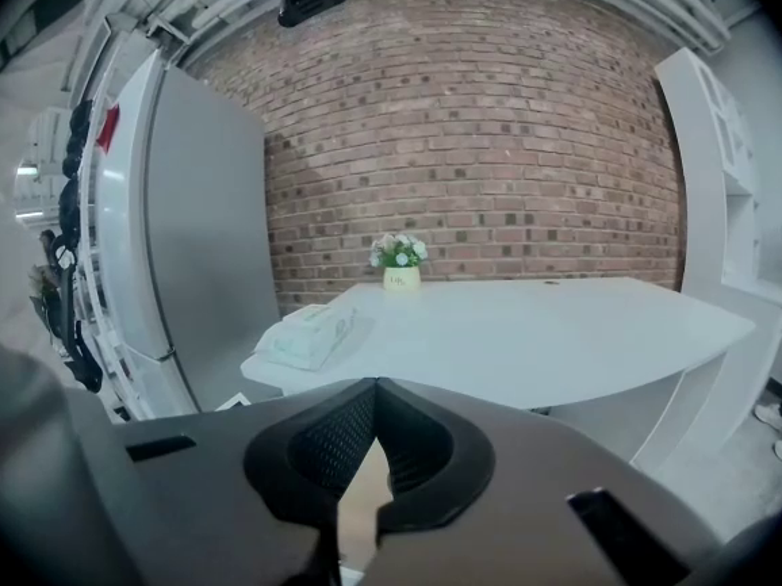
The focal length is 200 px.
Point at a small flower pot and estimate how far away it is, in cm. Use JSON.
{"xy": [399, 278], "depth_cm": 64.6}
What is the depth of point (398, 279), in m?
0.647
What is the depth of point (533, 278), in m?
0.693
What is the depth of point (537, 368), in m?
0.221
